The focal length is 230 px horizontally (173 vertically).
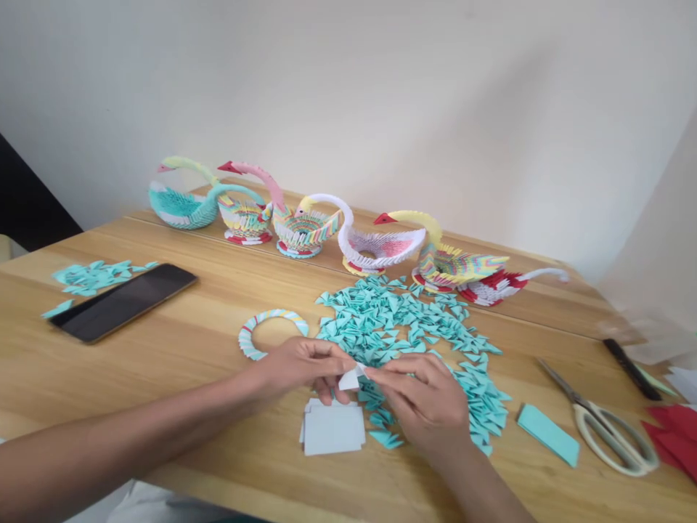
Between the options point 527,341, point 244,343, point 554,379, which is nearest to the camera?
point 244,343

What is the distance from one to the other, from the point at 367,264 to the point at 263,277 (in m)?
0.200

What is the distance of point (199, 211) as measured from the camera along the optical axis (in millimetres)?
429

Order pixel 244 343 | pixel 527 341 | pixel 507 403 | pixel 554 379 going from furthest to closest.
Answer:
pixel 527 341 → pixel 554 379 → pixel 507 403 → pixel 244 343

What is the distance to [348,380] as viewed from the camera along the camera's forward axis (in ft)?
0.787

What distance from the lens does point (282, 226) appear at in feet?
1.413

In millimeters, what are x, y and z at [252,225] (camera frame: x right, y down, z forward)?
(-194, -97, 447)

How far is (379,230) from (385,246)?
0.642 feet

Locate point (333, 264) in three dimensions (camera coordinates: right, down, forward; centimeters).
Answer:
(-3.4, 0.9, 49.2)

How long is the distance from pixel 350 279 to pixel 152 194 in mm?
447

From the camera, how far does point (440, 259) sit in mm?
521

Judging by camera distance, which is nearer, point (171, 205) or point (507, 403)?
point (507, 403)

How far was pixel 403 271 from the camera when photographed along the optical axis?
525mm

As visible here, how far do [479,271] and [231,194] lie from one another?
1.799ft

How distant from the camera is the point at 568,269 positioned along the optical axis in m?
0.789

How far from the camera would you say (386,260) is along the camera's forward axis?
1.409ft

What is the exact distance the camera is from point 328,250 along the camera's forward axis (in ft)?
1.720

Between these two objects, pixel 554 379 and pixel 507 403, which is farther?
pixel 554 379

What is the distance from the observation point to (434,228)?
412mm

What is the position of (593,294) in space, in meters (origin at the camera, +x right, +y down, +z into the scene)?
(0.645, 0.116, 0.650)

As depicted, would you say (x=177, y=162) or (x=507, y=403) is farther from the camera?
(x=177, y=162)

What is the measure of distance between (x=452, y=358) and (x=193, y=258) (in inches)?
20.30

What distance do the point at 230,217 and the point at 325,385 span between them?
1.327ft
